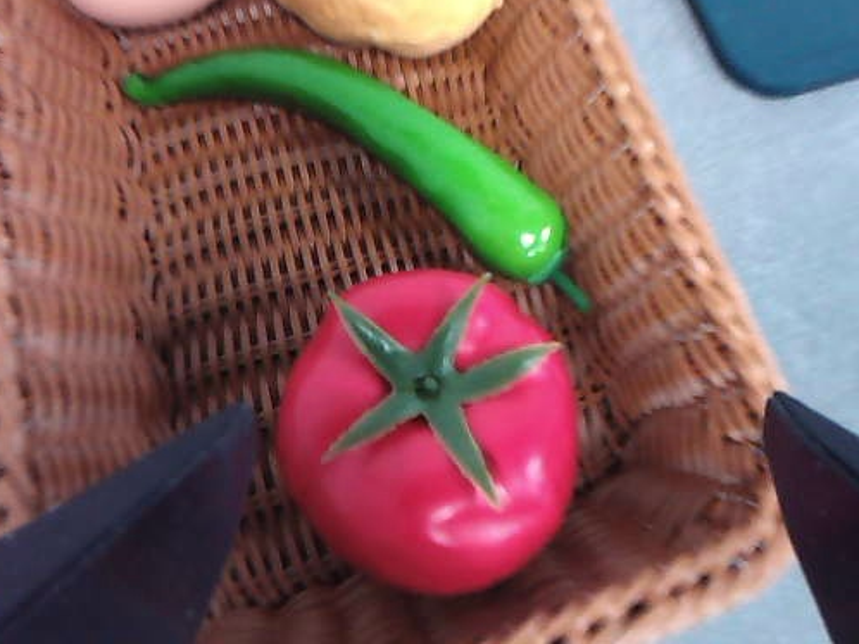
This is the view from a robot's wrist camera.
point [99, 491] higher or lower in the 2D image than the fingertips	Lower.
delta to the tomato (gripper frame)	Left: 3.0 centimetres / down: 4.4 centimetres / forward: 4.4 centimetres.
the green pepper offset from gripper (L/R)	Left: 0.1 centimetres.
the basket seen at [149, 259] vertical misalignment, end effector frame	Down: 2.9 centimetres.
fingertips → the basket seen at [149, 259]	18.3 centimetres.
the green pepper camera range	24.6 centimetres.
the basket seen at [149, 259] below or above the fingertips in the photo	Above.
